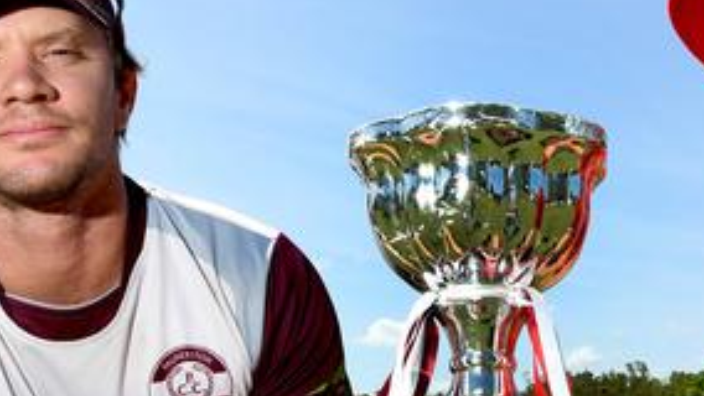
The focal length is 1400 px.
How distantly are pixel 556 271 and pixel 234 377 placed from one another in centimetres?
103

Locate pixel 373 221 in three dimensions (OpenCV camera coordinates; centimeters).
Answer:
(3, 3, 173)

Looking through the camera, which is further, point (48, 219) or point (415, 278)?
point (48, 219)

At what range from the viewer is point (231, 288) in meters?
2.67

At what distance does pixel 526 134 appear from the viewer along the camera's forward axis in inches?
64.0

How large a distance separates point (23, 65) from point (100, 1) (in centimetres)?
20

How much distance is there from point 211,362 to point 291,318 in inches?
6.9

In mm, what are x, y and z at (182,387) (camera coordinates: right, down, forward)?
(-309, 348, 2603)

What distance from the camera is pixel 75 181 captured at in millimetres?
2587

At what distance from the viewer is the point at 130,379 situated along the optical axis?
8.53 ft

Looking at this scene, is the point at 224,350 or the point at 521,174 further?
the point at 224,350

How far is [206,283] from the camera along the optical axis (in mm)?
2696

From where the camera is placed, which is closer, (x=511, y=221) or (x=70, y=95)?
(x=511, y=221)

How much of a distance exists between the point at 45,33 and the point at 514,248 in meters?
1.26

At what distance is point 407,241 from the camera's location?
66.8 inches

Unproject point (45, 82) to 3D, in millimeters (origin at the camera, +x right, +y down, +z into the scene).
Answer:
(-542, -204, 2596)

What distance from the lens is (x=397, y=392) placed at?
1630mm

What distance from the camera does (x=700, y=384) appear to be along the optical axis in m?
60.5

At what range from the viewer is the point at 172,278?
8.90 feet

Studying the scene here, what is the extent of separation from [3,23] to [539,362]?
1.38 m

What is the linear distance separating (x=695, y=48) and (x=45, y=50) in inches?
49.6
